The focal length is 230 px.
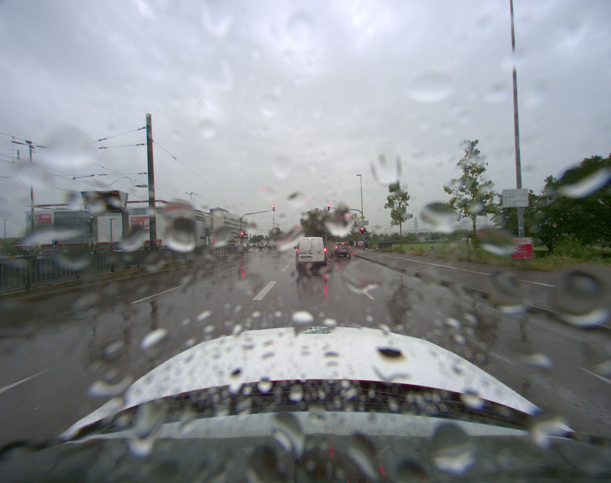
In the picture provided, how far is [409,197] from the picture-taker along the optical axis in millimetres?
24955

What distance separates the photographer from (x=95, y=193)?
10.3 meters

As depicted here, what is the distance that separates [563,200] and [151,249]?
45.0m

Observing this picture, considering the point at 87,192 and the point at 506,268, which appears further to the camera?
the point at 87,192

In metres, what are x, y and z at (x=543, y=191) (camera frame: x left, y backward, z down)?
(-34.34, -33.56, -7.06)

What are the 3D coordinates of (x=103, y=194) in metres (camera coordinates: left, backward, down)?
(9.33, -10.33, -2.03)

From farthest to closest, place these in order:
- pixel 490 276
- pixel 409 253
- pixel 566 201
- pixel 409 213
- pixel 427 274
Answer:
pixel 566 201
pixel 409 213
pixel 409 253
pixel 427 274
pixel 490 276

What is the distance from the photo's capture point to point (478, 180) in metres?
14.2

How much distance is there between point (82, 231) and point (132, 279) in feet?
120

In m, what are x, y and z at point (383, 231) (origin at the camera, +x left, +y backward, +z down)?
(-10.05, -31.30, -1.24)

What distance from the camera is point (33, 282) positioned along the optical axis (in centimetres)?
688

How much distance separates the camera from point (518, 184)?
31.7ft

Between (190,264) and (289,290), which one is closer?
(289,290)

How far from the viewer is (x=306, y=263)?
1233 centimetres

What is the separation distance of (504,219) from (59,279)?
52.4 metres

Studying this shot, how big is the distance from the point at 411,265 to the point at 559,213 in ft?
116

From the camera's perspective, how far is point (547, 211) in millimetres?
32930

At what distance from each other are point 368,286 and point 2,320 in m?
30.7

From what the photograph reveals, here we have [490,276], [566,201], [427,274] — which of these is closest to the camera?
[490,276]

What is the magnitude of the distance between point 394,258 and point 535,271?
8.70 metres

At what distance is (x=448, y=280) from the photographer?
25.5 ft

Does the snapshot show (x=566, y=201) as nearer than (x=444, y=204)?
No

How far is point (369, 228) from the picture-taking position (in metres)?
31.9
